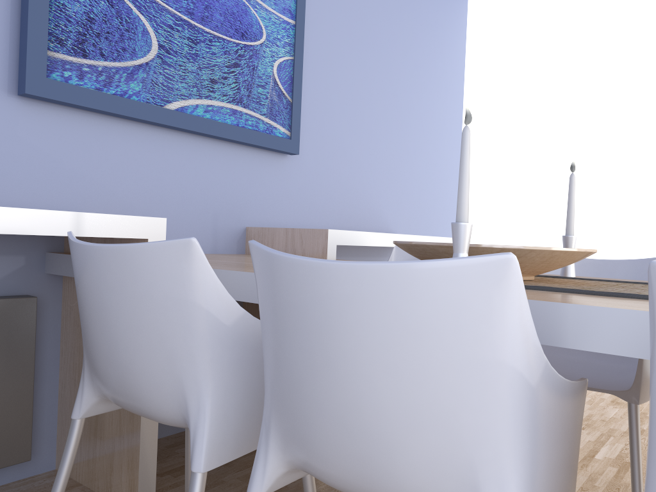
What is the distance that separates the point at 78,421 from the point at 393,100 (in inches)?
106

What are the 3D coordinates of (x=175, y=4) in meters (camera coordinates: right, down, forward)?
(-0.56, -0.89, 2.10)

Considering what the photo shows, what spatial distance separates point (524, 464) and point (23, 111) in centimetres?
172

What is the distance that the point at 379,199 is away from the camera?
3381 mm

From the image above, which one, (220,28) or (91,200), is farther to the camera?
(220,28)

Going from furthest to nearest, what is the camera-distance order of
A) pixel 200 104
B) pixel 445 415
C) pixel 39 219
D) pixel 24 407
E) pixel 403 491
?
pixel 200 104 > pixel 24 407 > pixel 39 219 > pixel 403 491 > pixel 445 415

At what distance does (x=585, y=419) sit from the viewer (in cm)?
270

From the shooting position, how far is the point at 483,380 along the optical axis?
69cm

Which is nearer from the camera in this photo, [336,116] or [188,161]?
[188,161]

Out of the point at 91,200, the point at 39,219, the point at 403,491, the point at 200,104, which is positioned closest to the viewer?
the point at 403,491

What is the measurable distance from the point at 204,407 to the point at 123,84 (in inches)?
52.0

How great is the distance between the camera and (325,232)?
225cm

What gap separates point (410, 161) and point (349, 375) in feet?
9.94

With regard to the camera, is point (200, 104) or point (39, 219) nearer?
point (39, 219)

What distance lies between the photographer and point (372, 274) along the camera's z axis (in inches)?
28.0

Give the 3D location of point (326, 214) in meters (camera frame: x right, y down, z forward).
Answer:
(-0.01, -0.16, 2.98)

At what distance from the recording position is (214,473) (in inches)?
75.0

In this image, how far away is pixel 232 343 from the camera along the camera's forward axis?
3.56ft

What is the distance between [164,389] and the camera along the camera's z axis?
3.54 ft

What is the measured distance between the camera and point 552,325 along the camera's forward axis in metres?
0.86

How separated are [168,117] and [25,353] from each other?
941 mm

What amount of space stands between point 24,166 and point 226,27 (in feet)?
3.24

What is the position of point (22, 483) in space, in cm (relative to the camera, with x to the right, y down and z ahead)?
(-95, 74, 177)
